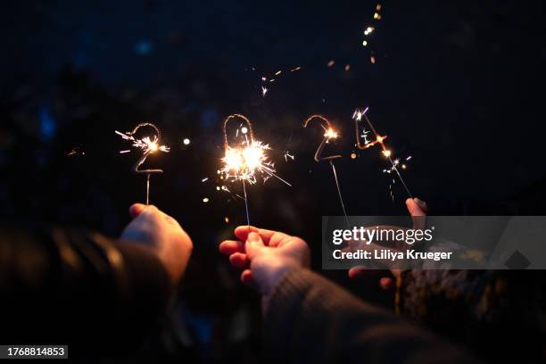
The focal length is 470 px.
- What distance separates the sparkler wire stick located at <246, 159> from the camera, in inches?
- ~22.1 inches
